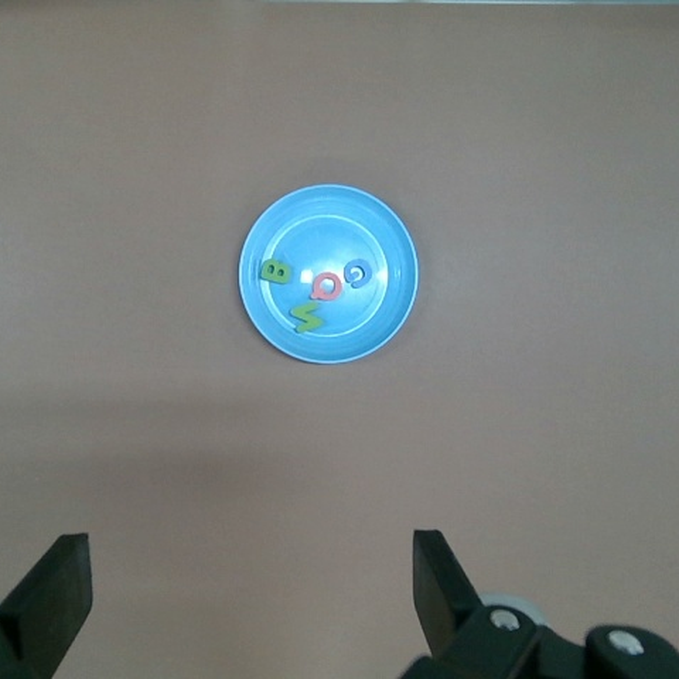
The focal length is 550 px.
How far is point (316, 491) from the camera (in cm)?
64.1
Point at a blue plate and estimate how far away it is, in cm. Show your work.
Location: (330, 269)
Edge pixels: (239, 274), (418, 274)
Size in pixels = 418 - 239 = 179 px
Actual size ≈ 19.8 cm
Distance = focal length × actual size / size in pixels = 550 × 19.8 / 179 = 60.8 cm
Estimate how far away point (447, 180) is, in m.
0.63
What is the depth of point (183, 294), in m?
0.64
